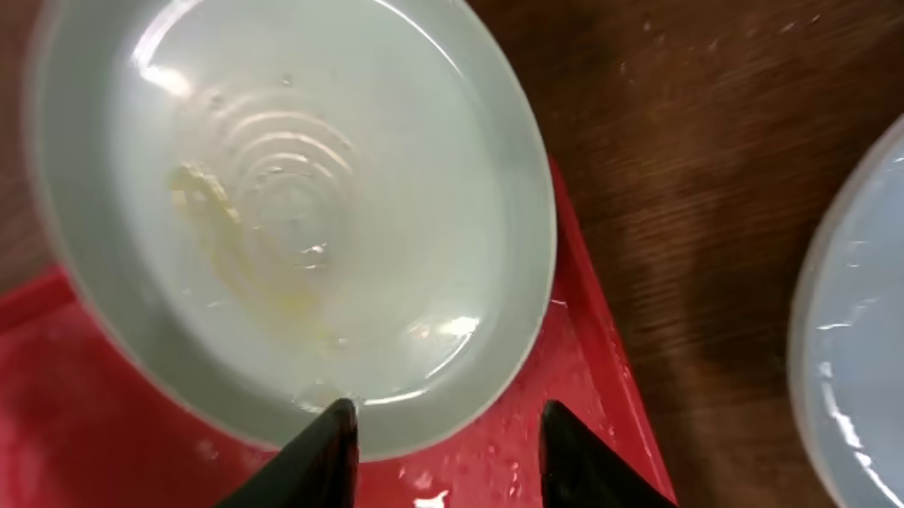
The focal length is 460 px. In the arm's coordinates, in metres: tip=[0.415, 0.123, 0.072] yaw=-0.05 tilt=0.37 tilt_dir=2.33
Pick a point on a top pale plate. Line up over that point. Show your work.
Top pale plate: at (845, 357)
Spot straight below the gripper: (501, 320)
Offset right in the image ≈ 0.104 m
Offset up in the image ≈ -0.005 m
Image right, in the arm's axes = (cos(yaw), sin(yaw)) = (cos(-0.05), sin(-0.05)) = (0.999, -0.050)
Image up, in the arm's axes = (-sin(yaw), cos(yaw)) = (0.050, 0.999)
Move = offset right × image right + offset up × image up = 0.104 × (0.999, -0.050) + (-0.005) × (0.050, 0.999) = (0.104, -0.010) m
Target = tip + move = (0.415, 0.123) + (0.104, -0.010) = (0.519, 0.113) m
Length of the move = √(0.104² + (-0.010)²) = 0.104 m
Already lined up (within 0.02 m)? 0.104 ≥ 0.02, so no
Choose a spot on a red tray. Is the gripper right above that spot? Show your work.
Red tray: at (105, 446)
Spot straight below the gripper: (501, 320)
Offset right in the image ≈ -0.223 m
Offset up in the image ≈ -0.100 m
Image right, in the arm's axes = (cos(yaw), sin(yaw)) = (cos(-0.05), sin(-0.05)) = (0.999, -0.050)
Image up, in the arm's axes = (-sin(yaw), cos(yaw)) = (0.050, 0.999)
Move = offset right × image right + offset up × image up = -0.223 × (0.999, -0.050) + (-0.100) × (0.050, 0.999) = (-0.228, -0.089) m
Target = tip + move = (0.415, 0.123) + (-0.228, -0.089) = (0.187, 0.034) m
Length of the move = √((-0.228)² + (-0.089)²) = 0.245 m
Lined up (within 0.02 m)? 0.245 ≥ 0.02, so no
